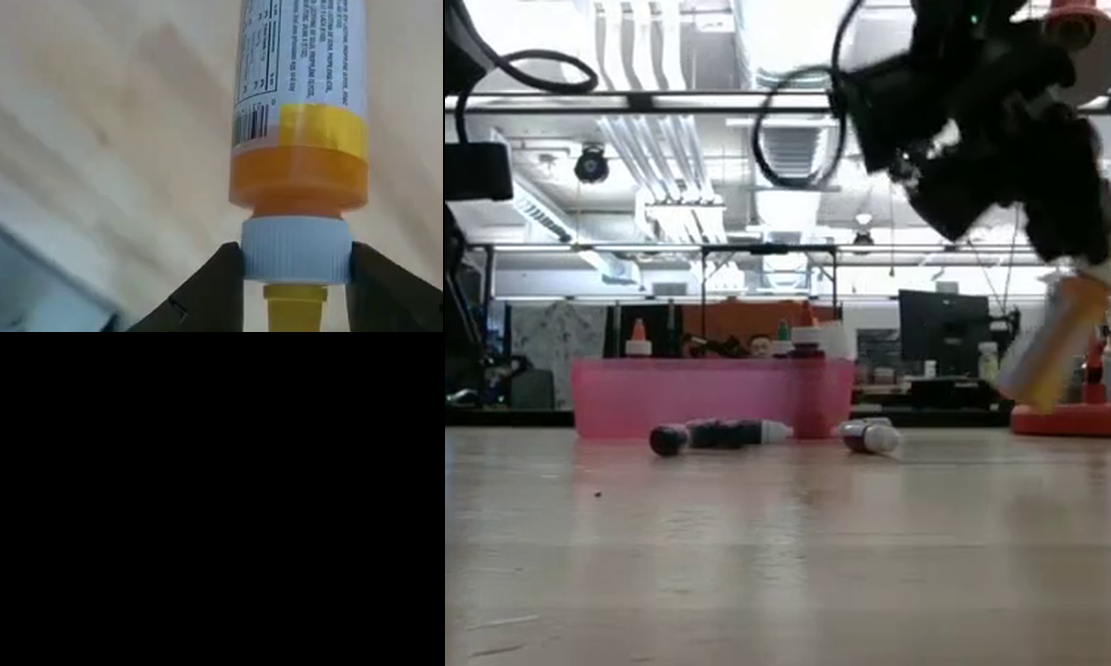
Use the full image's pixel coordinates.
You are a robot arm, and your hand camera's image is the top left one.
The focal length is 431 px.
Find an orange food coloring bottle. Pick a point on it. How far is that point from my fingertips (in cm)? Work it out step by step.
Where the fingertips would meet: pixel (303, 269), depth ≈ 10.9 cm
Orange food coloring bottle: pixel (300, 65), depth ≈ 9.8 cm
Ahead = object depth - fingertip depth = 9.8 - 10.9 = -1.1 cm
Right of the fingertips ≈ -0.2 cm
Down from the fingertips ≈ -4.9 cm
Total distance = √(ahead² + right² + down²) = √((-1.1)² + (-0.2)² + (-4.9)²) = 5.0 cm
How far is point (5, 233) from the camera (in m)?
0.383
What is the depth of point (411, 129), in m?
0.197
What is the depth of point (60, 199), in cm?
31.7
